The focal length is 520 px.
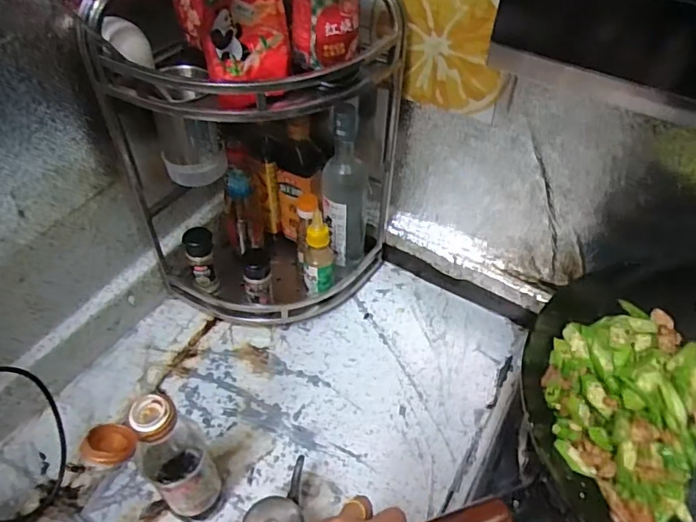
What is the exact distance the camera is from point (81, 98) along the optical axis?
1.799 ft

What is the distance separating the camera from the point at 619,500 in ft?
1.446

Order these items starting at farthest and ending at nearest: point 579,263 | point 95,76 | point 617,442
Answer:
point 579,263 > point 95,76 > point 617,442

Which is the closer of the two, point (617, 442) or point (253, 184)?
point (617, 442)

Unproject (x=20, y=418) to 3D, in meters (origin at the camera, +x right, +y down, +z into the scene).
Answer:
(-0.406, 0.195, 0.643)

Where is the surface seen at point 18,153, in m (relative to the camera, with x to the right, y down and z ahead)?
(-0.331, -0.108, 0.523)

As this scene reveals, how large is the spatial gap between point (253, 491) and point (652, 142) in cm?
58.9

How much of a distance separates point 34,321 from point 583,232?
2.259ft

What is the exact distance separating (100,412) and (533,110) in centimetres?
65.3

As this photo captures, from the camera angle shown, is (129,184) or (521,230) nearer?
(129,184)

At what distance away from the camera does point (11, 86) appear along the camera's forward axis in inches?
19.39

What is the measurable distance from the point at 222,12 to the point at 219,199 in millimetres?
386

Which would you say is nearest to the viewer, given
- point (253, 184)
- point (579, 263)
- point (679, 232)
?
point (679, 232)

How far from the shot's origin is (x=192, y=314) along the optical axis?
0.769 m

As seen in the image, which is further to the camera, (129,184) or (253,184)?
(253,184)

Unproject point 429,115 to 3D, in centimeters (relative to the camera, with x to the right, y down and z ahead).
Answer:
(10.3, -18.3, 65.3)

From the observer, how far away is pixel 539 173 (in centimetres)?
62.2

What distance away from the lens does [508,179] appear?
0.655 meters

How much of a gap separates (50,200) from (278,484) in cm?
42.0

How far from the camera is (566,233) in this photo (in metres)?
0.658

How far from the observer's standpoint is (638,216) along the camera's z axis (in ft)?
1.940

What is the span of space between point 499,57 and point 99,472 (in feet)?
2.107

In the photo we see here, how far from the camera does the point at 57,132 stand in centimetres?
54.9
